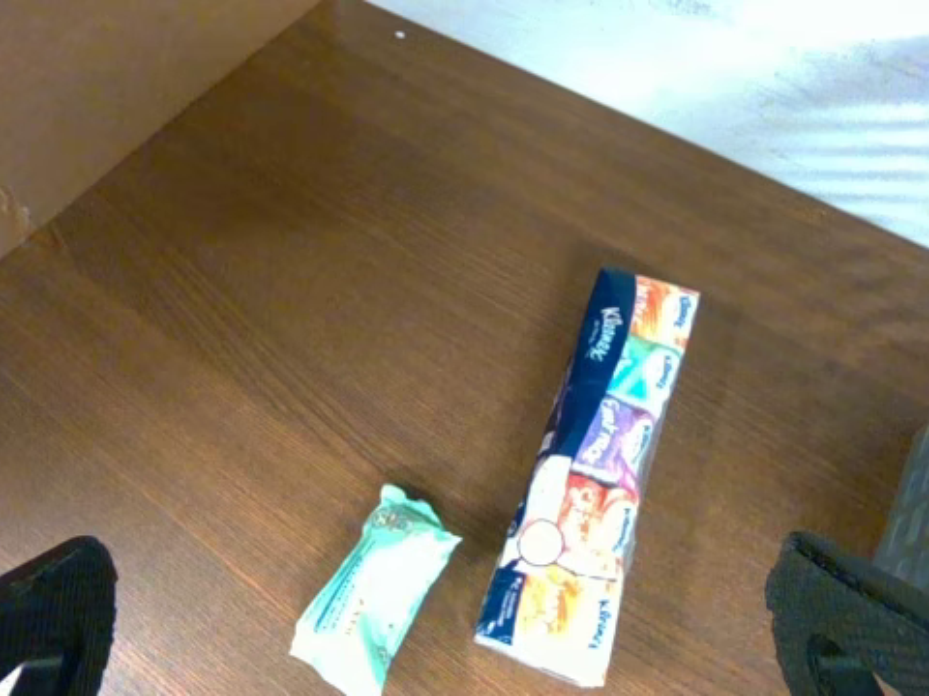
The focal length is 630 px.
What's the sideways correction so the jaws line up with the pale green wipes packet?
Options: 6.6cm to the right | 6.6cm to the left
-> 6.6cm to the left
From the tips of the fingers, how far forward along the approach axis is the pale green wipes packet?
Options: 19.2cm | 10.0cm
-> 19.2cm
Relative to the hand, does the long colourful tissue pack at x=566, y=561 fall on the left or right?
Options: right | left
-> right
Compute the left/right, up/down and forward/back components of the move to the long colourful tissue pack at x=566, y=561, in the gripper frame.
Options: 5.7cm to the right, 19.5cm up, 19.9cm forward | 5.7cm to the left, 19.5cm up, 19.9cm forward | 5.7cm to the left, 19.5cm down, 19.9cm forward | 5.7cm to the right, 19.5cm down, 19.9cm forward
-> 5.7cm to the right, 19.5cm down, 19.9cm forward
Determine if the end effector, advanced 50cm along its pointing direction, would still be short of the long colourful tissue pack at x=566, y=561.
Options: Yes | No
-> No
